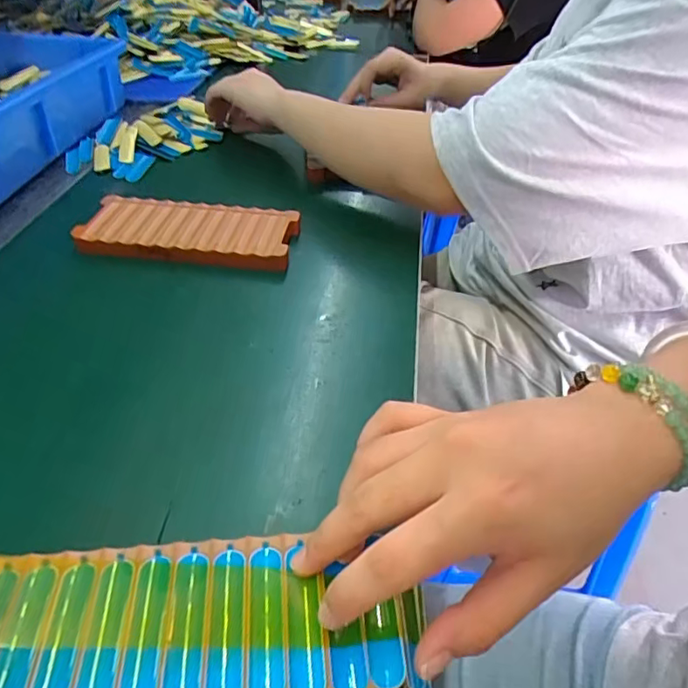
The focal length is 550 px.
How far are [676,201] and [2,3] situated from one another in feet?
4.923

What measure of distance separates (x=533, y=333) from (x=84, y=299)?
0.438 meters

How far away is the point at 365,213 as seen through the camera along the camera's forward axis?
0.559m

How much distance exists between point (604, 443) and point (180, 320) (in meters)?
0.281

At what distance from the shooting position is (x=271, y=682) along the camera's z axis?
206mm

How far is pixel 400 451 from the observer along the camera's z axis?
0.228 m

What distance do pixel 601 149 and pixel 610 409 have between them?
254mm

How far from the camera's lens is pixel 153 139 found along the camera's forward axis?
629mm

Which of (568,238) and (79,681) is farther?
(568,238)

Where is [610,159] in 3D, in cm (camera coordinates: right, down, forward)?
(20.0, -13.8, 41.3)

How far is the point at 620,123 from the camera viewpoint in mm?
397

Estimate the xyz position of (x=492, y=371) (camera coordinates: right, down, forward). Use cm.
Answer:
(15.8, 2.9, 58.7)

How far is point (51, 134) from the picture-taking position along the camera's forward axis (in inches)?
22.54

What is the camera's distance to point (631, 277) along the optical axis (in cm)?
51.9

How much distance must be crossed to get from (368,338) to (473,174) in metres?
0.154

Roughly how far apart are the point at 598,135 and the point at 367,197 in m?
0.217

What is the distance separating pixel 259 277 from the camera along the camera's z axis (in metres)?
0.443

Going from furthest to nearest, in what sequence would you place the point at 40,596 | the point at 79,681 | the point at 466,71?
the point at 466,71 > the point at 40,596 > the point at 79,681

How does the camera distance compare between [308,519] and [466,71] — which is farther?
[466,71]

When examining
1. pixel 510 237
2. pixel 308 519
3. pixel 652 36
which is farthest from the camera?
pixel 510 237

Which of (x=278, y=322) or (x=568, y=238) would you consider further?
(x=568, y=238)

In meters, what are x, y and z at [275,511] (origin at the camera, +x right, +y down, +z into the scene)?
(-0.035, 0.085, 0.279)

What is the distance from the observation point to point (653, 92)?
0.382 m
